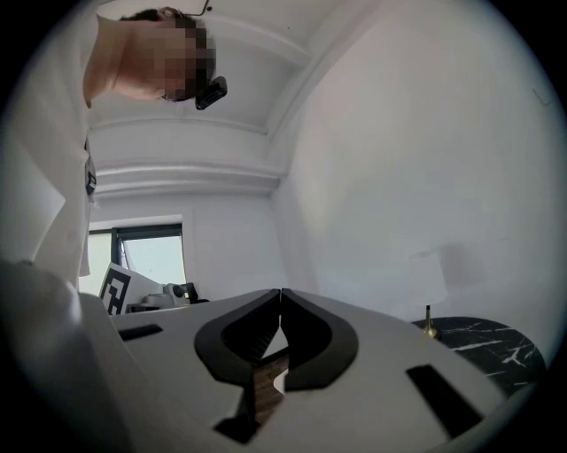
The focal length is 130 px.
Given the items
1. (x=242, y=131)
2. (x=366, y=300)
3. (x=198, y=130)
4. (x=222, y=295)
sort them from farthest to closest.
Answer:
(x=242, y=131), (x=198, y=130), (x=222, y=295), (x=366, y=300)

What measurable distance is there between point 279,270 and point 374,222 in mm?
1129

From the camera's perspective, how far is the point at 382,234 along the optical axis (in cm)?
63.1

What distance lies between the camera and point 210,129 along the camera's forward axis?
1.448 meters

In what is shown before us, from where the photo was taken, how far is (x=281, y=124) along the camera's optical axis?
1368 millimetres

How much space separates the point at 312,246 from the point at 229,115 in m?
2.089

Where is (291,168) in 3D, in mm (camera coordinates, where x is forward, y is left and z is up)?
(1253, -71, 551)

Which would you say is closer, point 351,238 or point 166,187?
point 351,238

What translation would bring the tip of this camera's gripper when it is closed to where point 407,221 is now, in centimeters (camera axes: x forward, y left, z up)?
(40.5, -60.2, 6.8)

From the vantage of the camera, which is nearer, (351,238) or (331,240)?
(351,238)

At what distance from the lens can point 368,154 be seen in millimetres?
634

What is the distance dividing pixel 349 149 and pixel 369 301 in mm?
966

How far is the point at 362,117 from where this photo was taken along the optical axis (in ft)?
1.989

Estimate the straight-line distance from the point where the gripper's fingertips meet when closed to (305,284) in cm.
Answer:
125.4

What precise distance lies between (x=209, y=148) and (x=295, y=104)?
3.649 ft

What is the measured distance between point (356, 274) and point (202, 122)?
244.9 cm

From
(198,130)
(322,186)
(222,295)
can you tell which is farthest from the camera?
(198,130)

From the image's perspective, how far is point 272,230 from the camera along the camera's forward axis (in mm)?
1573

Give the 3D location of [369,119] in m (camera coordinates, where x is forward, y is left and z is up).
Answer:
(0.576, -0.491, 0.606)

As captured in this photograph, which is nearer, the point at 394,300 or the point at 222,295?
the point at 394,300

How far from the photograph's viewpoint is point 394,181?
1.789 feet

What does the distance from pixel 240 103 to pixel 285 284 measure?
8.001 feet

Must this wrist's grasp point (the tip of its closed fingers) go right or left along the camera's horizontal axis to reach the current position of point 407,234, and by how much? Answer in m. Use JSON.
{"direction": "right", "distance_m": 0.607}

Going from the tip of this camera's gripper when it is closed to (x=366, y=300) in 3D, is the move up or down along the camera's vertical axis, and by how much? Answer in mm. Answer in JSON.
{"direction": "down", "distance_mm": 430}

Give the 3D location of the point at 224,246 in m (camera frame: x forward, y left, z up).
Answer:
(1.267, 0.602, -0.219)

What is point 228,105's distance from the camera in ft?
4.565

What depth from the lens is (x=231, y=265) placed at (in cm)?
125.0
